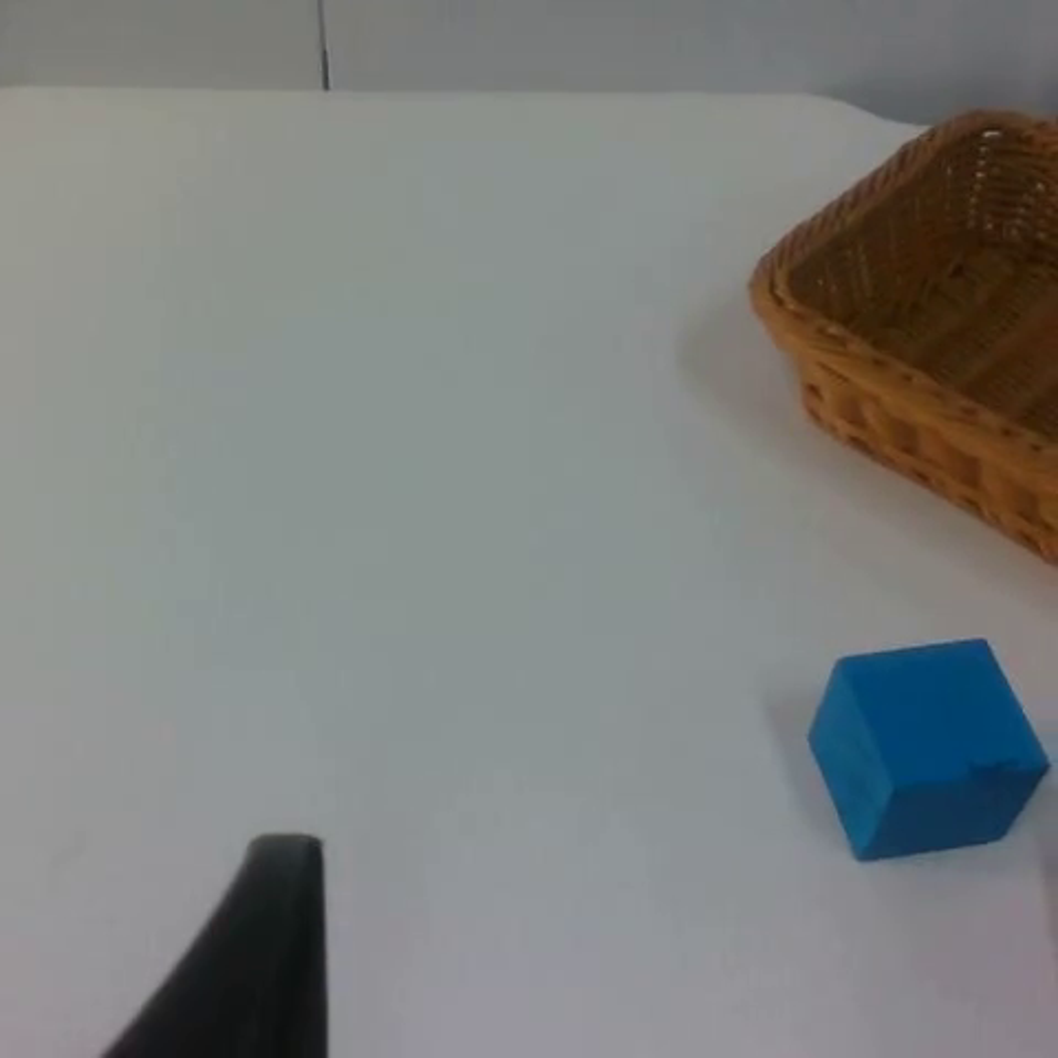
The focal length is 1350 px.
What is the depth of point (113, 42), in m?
0.742
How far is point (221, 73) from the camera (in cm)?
75.1
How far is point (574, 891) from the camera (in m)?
0.442
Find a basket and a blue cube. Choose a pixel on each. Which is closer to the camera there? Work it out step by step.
Basket: at (909, 298), depth ≈ 60.6 cm
Blue cube: at (933, 761), depth ≈ 41.4 cm
Depths: 41.4 < 60.6
Closer: blue cube
